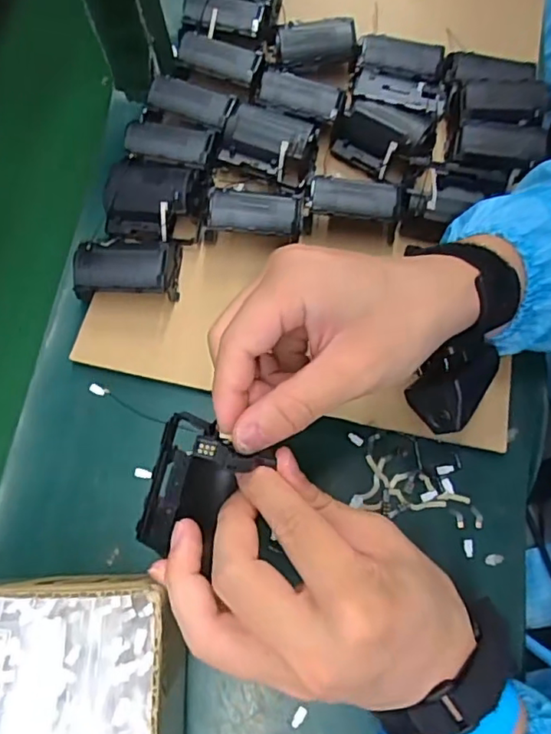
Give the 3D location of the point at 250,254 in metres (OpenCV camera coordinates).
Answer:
(-0.019, -0.083, 0.419)

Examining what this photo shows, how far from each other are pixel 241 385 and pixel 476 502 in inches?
7.92

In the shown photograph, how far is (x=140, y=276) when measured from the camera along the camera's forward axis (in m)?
0.381

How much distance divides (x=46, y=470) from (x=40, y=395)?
5.2cm

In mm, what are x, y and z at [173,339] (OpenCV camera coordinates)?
(-73, -20, 404)

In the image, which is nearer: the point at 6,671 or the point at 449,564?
the point at 6,671

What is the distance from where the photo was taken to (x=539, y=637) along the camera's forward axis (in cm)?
47.2

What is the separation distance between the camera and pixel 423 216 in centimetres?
40.3

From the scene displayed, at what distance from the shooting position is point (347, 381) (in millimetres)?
255

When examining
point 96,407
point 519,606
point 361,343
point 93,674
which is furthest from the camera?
point 96,407

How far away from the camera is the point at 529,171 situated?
39.9 cm

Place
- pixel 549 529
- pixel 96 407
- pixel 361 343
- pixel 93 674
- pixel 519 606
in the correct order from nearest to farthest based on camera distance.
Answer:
1. pixel 361 343
2. pixel 93 674
3. pixel 519 606
4. pixel 96 407
5. pixel 549 529

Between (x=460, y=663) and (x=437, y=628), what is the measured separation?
2.6cm

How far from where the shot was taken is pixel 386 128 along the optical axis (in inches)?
16.21

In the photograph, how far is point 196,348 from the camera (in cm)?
40.0

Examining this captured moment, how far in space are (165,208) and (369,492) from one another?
240 mm

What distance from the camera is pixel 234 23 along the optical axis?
44.7cm

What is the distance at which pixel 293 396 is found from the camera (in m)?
0.256

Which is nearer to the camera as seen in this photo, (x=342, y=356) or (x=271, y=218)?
(x=342, y=356)

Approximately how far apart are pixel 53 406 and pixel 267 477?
0.203 m

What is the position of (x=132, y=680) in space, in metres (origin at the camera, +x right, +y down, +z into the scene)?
(-0.072, 0.157, 0.292)

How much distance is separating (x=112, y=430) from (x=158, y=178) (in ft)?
0.590
